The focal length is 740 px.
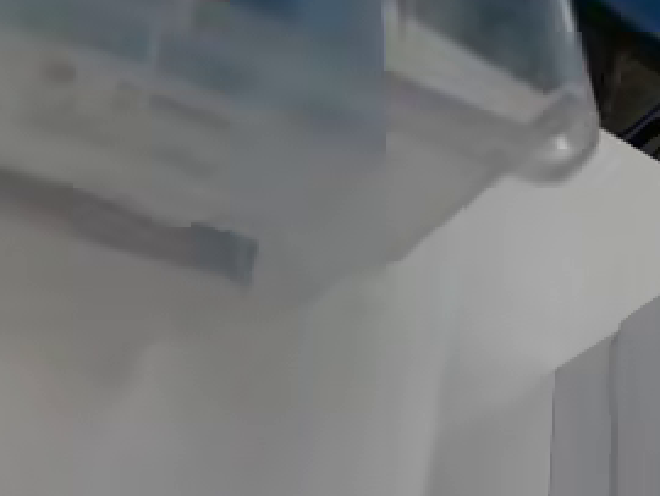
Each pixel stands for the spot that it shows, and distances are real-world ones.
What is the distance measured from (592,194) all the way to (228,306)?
311 millimetres

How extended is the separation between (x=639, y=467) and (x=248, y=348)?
0.600ft

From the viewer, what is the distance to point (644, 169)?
595 millimetres

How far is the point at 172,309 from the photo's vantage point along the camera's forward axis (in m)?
0.35

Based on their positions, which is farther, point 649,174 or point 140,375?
point 649,174

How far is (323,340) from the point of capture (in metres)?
0.38

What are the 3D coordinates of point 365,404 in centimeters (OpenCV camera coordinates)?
(1.7, 7.7, 36.6)

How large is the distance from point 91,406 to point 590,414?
9.69 inches

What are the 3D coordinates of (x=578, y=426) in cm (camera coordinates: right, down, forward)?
(12.9, 9.3, 39.3)

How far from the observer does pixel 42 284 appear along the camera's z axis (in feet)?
1.07

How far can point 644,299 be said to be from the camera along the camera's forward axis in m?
0.51

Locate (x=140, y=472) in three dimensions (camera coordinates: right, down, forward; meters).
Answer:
(-0.077, 0.091, 0.301)

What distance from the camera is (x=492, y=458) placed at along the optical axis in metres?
0.38

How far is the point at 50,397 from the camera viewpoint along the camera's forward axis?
30.1 centimetres

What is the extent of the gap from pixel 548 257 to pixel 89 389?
1.003 feet

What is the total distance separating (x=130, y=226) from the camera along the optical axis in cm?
36.0

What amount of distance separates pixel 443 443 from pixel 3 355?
0.21 meters

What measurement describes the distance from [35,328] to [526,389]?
0.26m

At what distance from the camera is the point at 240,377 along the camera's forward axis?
34.4cm

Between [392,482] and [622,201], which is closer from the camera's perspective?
[392,482]
